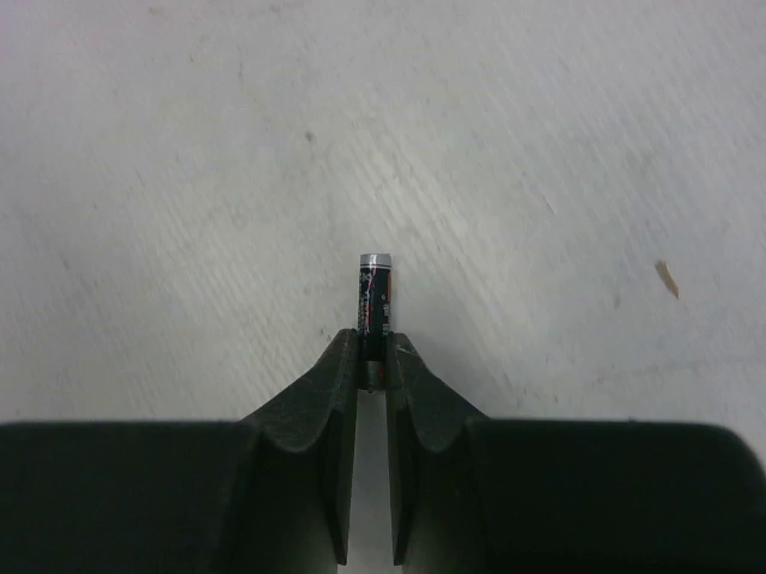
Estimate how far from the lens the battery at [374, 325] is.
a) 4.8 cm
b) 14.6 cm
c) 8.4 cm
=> b)
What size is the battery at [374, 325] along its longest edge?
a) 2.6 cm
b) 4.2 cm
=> b)
